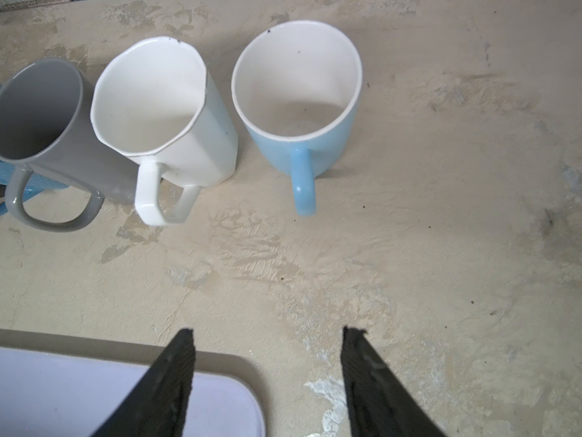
[INFO] the handle at [149, 173] L/R of the fingertips: Left.
[INFO] the light-blue mug at [298, 68] L/R of the fingertips: Right.
[INFO] Vertical direction from the gripper axis to the light-blue mug at [298, 68] in wrist view: Up.
[INFO] the handle at [149, 173] above/below tool axis (wrist cam): Up 17 mm.
[INFO] the light-blue mug at [298, 68] camera distance: 216 mm.
